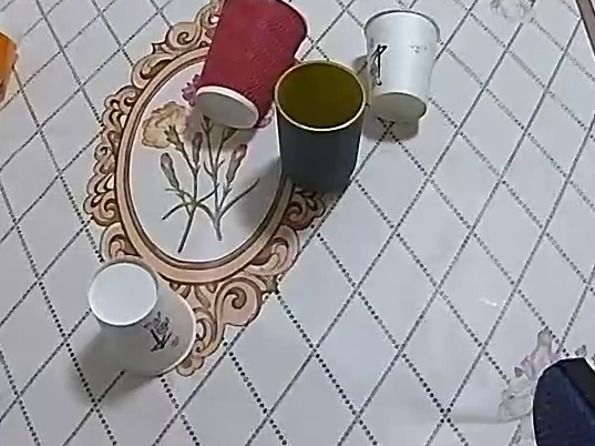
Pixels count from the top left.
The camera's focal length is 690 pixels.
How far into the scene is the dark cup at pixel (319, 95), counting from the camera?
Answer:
55.6 cm
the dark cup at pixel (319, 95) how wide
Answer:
6.3 cm
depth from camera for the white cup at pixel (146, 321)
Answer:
46.5 cm
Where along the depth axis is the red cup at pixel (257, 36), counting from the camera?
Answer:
61.7 cm
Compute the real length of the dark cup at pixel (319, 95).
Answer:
11.3 cm
